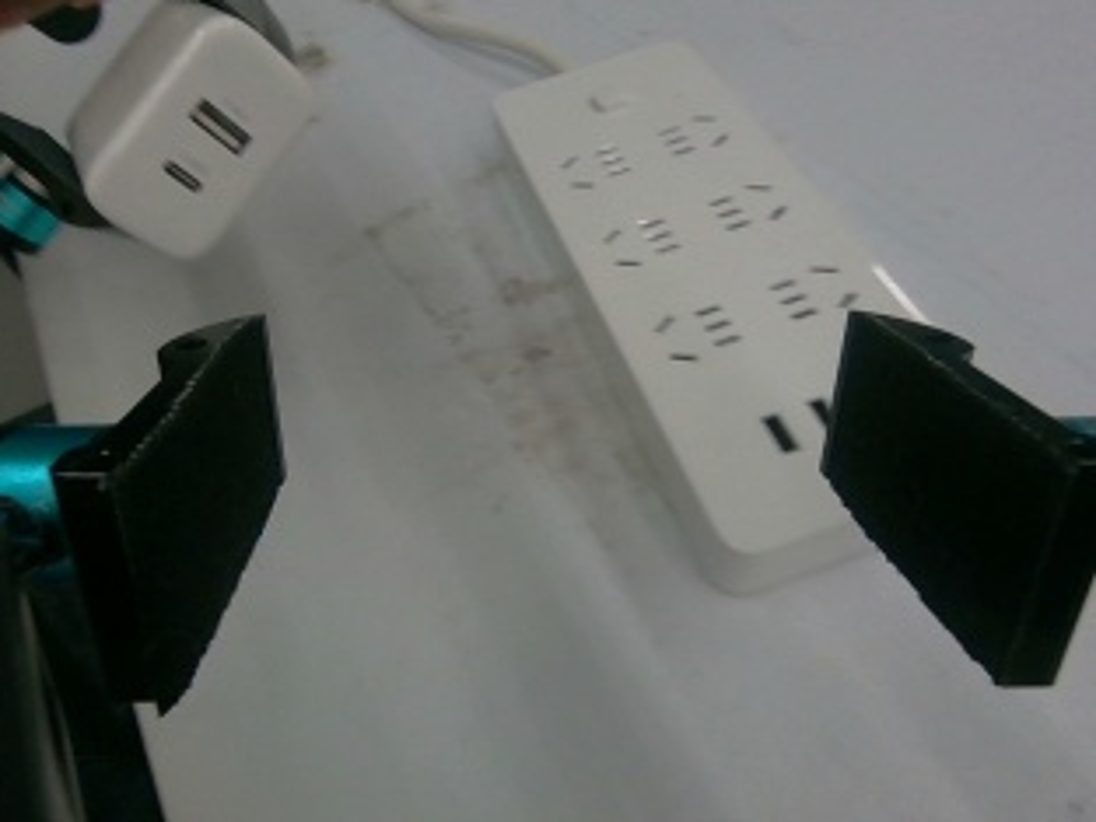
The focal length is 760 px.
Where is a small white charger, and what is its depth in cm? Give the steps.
Position in the image: (197, 106)
Edges: (113, 219), (255, 32)
Size in pixels = sqrt((255 - 113)**2 + (219 - 32)**2) = 235 px
True size ~ 4.8 cm
Distance from the camera = focal length * true size / size in pixels = 760 * 4.8 / 235 = 15.5 cm
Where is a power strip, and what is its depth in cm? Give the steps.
Position in the image: (726, 271)
Edges: (618, 352), (858, 244)
Size in pixels = sqrt((858 - 618)**2 + (352 - 244)**2) = 263 px
True size ~ 8.4 cm
Distance from the camera = focal length * true size / size in pixels = 760 * 8.4 / 263 = 24.3 cm
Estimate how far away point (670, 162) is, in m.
0.27
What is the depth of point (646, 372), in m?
0.22
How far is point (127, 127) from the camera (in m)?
0.15
